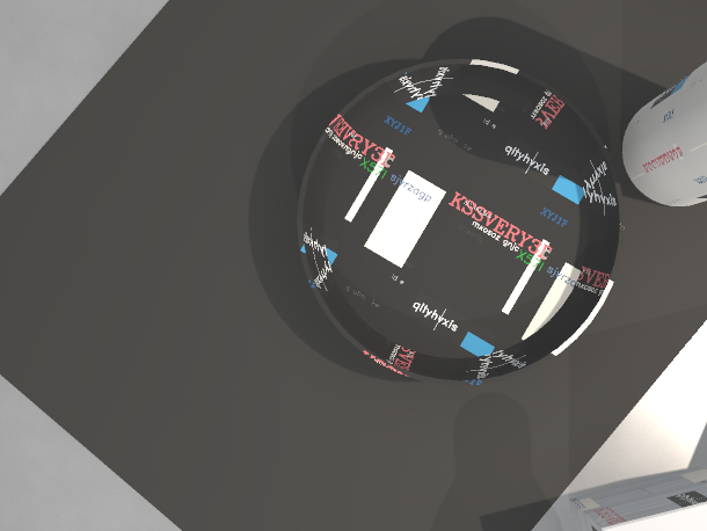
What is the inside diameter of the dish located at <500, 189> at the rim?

14.2 cm

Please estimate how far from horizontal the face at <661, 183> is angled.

90 degrees

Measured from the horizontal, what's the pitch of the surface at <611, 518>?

90 degrees

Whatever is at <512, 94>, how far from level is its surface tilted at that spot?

59 degrees

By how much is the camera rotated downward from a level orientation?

87 degrees

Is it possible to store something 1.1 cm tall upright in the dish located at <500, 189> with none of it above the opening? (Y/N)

Y

